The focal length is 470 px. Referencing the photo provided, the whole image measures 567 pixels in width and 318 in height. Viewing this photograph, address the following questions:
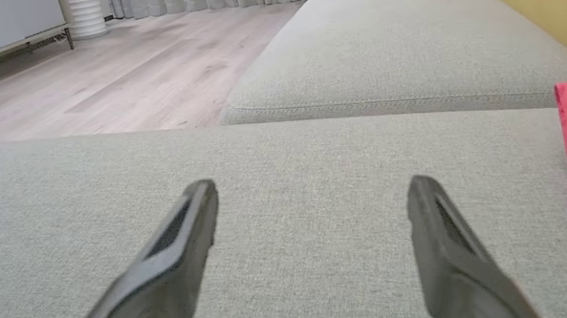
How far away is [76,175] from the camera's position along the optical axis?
1.380 ft

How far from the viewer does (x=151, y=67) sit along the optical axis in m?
2.332

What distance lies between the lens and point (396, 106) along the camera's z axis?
0.620 m

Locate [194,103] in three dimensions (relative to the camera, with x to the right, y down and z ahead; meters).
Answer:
(-0.326, -0.205, 1.752)

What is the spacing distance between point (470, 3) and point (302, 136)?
0.751 m

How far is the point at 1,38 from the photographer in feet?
8.182

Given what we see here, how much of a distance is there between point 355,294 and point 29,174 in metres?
0.341

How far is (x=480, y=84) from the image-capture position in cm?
60.8

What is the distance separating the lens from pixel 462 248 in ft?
0.278

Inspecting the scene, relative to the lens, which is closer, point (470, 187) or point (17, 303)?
point (17, 303)

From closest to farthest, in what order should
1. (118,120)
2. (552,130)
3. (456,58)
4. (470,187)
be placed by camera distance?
1. (470,187)
2. (552,130)
3. (456,58)
4. (118,120)

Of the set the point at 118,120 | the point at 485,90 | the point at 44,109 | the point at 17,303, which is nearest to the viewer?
the point at 17,303

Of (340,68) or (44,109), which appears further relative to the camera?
(44,109)

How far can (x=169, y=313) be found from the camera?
80 millimetres

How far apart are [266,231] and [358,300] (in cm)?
8.1

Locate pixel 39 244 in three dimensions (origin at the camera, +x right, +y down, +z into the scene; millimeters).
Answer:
(-166, 59, 327)

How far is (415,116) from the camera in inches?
18.93

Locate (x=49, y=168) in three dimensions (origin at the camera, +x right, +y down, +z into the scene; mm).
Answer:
(-219, 9, 450)

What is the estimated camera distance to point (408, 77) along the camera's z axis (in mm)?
642

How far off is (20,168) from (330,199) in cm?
31.8

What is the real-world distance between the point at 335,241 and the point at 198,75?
1898 millimetres

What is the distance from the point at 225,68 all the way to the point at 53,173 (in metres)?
1.774

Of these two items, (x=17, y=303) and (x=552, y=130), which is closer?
(x=17, y=303)
